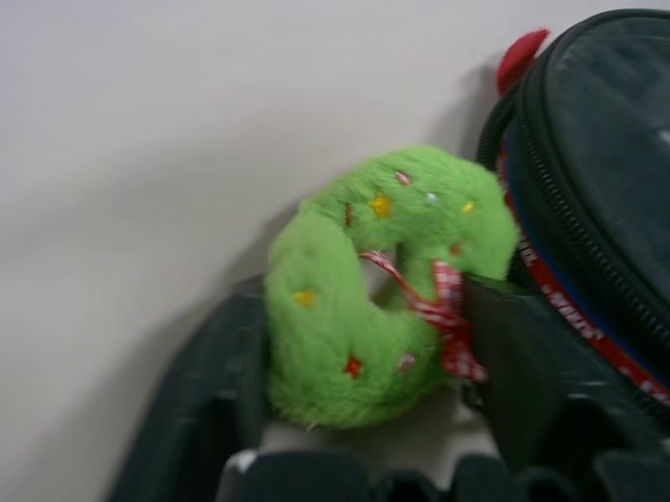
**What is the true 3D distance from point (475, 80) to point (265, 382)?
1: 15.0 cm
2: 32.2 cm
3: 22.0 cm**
1

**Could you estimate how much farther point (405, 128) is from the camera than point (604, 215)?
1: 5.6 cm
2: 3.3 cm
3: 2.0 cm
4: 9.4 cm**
1

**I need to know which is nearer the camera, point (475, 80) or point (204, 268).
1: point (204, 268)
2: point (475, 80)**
1

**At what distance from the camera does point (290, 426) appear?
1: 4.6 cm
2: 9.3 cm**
2

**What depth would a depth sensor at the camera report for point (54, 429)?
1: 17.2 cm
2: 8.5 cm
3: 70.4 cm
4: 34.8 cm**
2

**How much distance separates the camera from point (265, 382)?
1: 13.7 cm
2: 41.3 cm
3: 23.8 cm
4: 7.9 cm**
4

